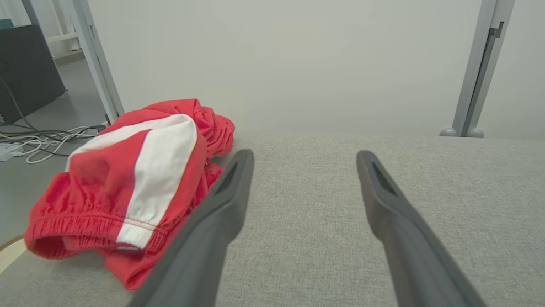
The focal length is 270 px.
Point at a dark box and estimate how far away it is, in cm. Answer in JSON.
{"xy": [14, 70], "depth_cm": 137.2}
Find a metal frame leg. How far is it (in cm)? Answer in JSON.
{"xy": [85, 31], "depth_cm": 72.6}
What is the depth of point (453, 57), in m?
0.61
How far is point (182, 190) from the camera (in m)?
0.21
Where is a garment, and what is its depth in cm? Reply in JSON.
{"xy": [131, 180], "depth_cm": 19.1}
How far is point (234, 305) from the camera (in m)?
0.20
